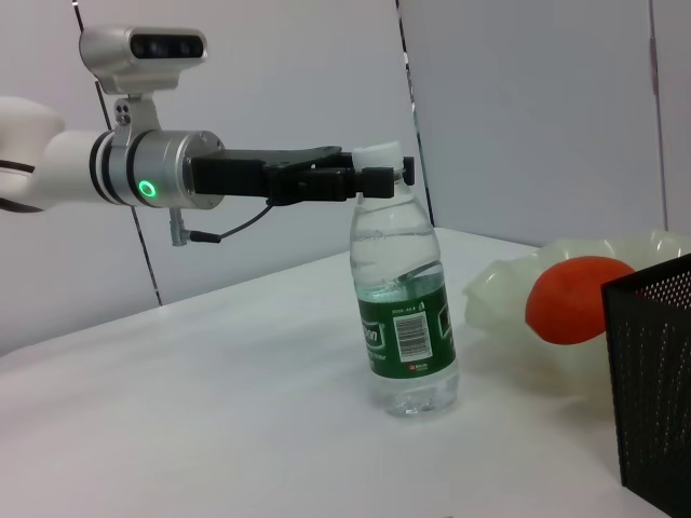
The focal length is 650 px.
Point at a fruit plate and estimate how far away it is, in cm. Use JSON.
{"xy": [498, 294], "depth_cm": 52.1}
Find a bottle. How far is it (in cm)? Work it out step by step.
Location: (396, 269)
Edge pixels: (375, 146), (422, 412)
Size in pixels = sqrt((422 - 375)^2 + (412 - 146)^2) = 270 px
Real size: about 17.3 cm
Distance from the camera = focal length * real size / size in pixels = 650 * 17.3 / 270 = 41.6 cm
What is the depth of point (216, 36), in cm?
82.1
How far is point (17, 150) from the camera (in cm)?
50.6
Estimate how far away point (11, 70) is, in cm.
74.9
